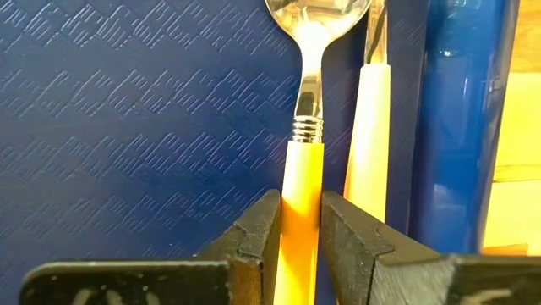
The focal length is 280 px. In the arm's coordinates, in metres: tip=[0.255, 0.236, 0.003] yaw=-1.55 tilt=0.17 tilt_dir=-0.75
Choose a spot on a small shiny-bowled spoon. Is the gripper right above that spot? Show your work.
Small shiny-bowled spoon: at (311, 110)
Going straight down, the gripper lands at: (301, 199)
Error right in the image ≈ 0.003 m
Error up in the image ≈ 0.035 m
Image right, in the arm's axes = (cos(yaw), sin(yaw)) = (cos(-1.55), sin(-1.55)) = (0.021, -1.000)
Image up, in the arm's axes = (-sin(yaw), cos(yaw)) = (1.000, 0.021)
Move = error right * image right + error up * image up = 0.003 * (0.021, -1.000) + 0.035 * (1.000, 0.021) = (0.035, -0.002) m
Goal = tip + move = (0.255, 0.236) + (0.035, -0.002) = (0.290, 0.234) m
Distance to move = sqrt(0.035^2 + (-0.002)^2) = 0.035 m
Lined up (within 0.02 m)? 0.035 >= 0.02, so no
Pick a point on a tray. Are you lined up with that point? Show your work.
Tray: at (127, 127)
Going straight down, the gripper lands at: (301, 199)
Error right in the image ≈ -0.065 m
Error up in the image ≈ 0.028 m
Image right, in the arm's axes = (cos(yaw), sin(yaw)) = (cos(-1.55), sin(-1.55)) = (0.021, -1.000)
Image up, in the arm's axes = (-sin(yaw), cos(yaw)) = (1.000, 0.021)
Move = error right * image right + error up * image up = -0.065 * (0.021, -1.000) + 0.028 * (1.000, 0.021) = (0.027, 0.066) m
Goal = tip + move = (0.255, 0.236) + (0.027, 0.066) = (0.282, 0.302) m
Distance to move = sqrt(0.027^2 + 0.066^2) = 0.071 m
Lined up (within 0.02 m)? 0.071 >= 0.02, so no
